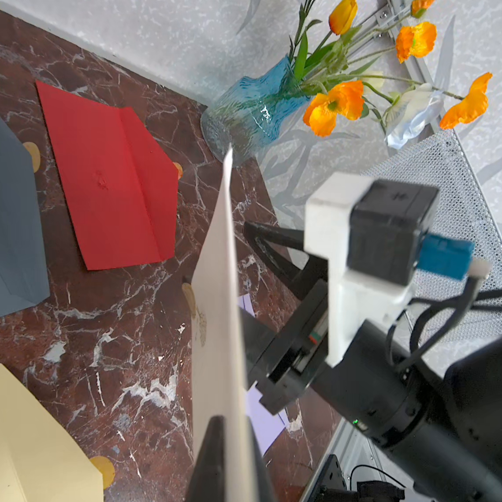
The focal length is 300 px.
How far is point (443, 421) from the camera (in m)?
0.161
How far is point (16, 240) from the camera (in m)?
0.271
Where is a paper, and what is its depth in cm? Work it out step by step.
Pixel: (119, 173)
Edges: (99, 103), (142, 264)
Size in the image = sqrt((142 - 99)^2 + (264 - 103)^2) = 167 px
Physical size: about 22.0 cm
Distance from the camera = focal length * physical size / size in the image = 300 * 22.0 / 167 = 39.5 cm
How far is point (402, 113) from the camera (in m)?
0.420
